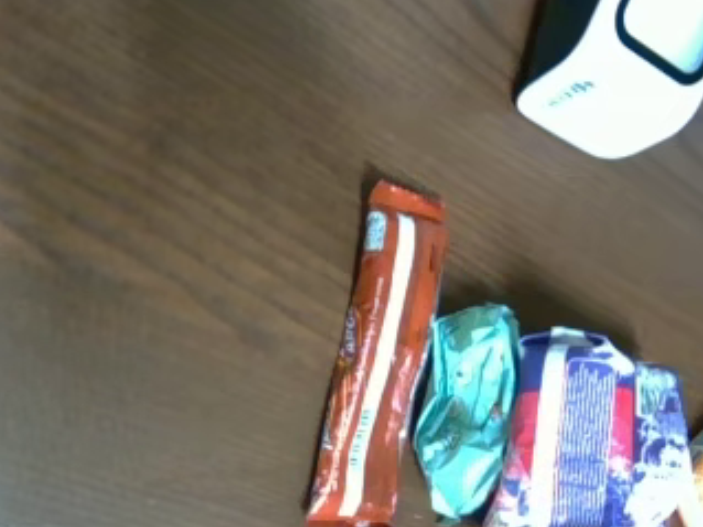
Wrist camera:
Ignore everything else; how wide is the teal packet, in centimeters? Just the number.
4.3

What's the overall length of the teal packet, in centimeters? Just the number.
11.4

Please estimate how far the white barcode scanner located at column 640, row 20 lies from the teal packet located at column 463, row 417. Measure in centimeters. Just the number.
21.8

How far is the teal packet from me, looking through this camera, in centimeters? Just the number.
36.3

